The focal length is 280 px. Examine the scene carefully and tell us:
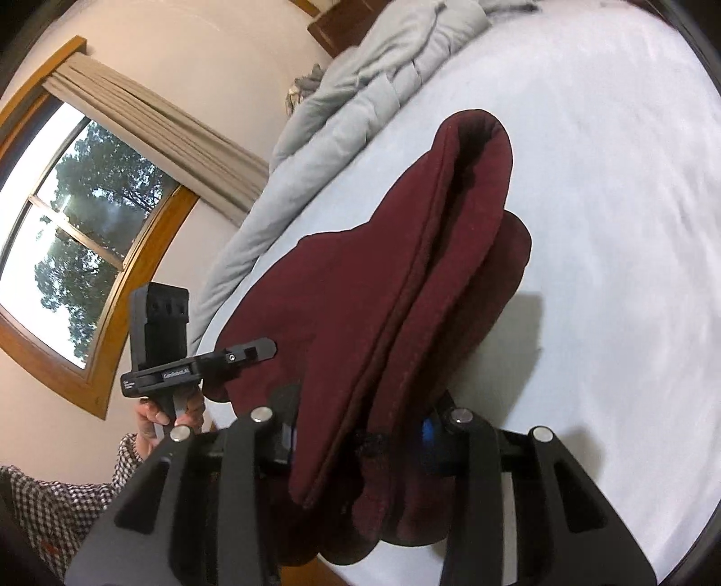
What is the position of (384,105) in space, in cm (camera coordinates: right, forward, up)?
(6.6, 71.8, 59.6)

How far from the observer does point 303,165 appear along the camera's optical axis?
30.37 inches

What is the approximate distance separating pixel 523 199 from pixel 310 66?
197.3 cm

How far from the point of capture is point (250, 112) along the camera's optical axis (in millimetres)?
1398

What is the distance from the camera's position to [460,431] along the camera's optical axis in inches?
2.92

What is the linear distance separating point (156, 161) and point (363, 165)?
48.10 inches

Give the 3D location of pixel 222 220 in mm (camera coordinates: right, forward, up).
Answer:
(-804, 1400, 436)

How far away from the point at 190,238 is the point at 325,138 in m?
1.002

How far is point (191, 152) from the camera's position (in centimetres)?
114.0

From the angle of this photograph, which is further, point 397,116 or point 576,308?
point 397,116

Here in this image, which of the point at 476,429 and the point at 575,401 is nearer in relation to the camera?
the point at 476,429

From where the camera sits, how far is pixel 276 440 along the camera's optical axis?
75mm

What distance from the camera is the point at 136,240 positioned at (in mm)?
1118

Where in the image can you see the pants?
(383, 293)

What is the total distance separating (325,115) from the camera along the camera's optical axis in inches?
35.07

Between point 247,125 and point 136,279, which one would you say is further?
point 247,125

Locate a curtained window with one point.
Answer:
(67, 226)

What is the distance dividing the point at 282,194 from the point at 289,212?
6.1 centimetres

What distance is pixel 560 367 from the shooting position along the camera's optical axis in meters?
0.183
